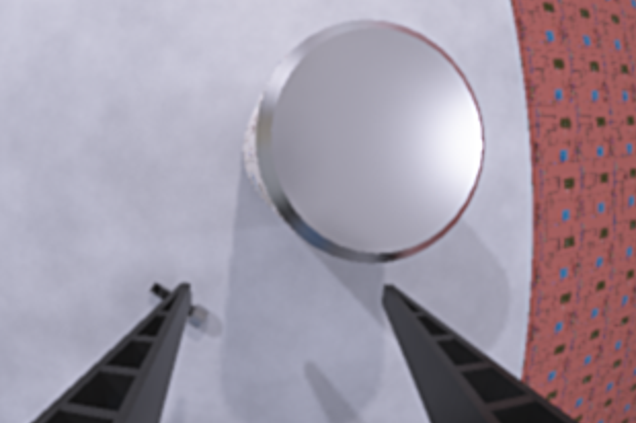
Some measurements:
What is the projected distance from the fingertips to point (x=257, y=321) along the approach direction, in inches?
2.6 inches.
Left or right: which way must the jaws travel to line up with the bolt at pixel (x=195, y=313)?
Left.
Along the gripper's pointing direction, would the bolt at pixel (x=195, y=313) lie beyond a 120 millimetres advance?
No.
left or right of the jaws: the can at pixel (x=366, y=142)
Right.
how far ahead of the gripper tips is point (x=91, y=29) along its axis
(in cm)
8.8 centimetres.
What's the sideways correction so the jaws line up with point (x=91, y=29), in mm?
106 millimetres to the left.
